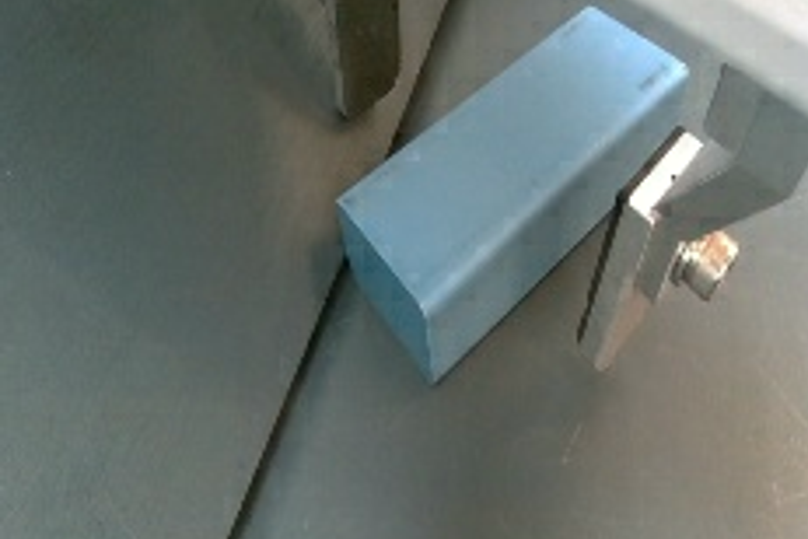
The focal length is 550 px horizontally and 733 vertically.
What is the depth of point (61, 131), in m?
0.115
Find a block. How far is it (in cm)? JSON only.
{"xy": [445, 236], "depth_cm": 13.7}
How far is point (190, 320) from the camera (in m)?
0.126
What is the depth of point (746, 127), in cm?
8.7
